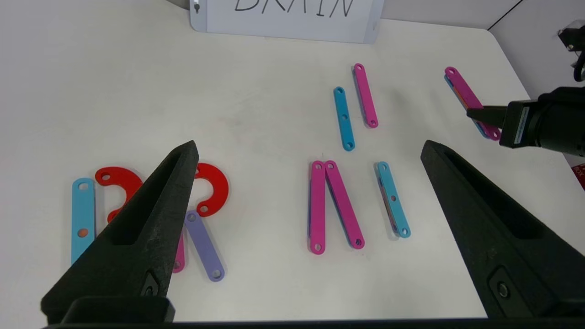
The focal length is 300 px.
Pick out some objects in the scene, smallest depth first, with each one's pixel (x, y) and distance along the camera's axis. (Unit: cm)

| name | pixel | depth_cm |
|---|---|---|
| blue plastic strip | [83, 232] | 30.3 |
| purple plastic strip | [211, 263] | 33.2 |
| red curved plastic piece | [124, 178] | 33.6 |
| red curved plastic piece | [208, 207] | 35.7 |
| blue plastic strip | [394, 208] | 43.5 |
| blue plastic strip | [348, 144] | 46.7 |
| whiteboard | [348, 21] | 54.1 |

